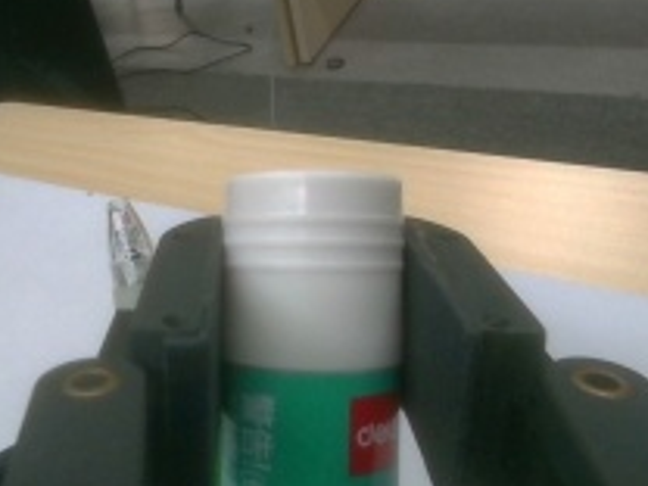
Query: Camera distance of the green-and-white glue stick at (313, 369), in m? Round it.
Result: 0.08 meters
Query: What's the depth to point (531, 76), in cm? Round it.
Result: 162 centimeters
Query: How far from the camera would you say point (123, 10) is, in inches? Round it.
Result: 88 inches
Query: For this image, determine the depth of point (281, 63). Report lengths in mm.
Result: 1811 millimeters
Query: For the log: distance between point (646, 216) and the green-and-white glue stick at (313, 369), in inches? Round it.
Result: 11 inches
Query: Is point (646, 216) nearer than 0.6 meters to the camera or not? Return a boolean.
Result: true
